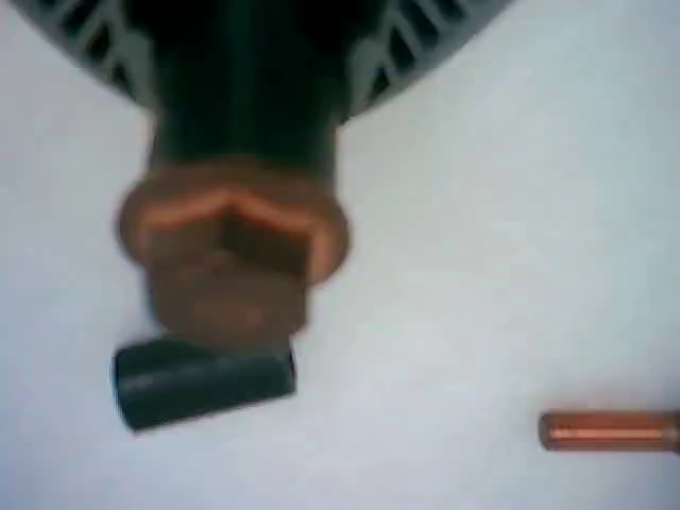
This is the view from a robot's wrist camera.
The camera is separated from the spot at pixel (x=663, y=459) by 17 cm.
